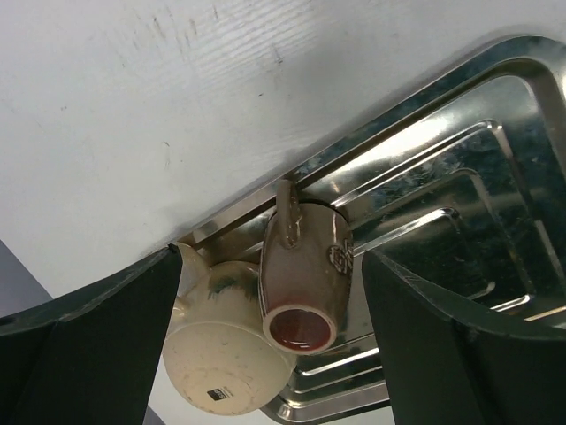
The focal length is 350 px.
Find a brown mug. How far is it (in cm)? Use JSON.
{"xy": [305, 275], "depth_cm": 19.5}
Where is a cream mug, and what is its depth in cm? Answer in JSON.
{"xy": [225, 355], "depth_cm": 21.7}
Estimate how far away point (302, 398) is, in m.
0.37
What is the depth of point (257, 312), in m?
0.23
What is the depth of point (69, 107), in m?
0.24
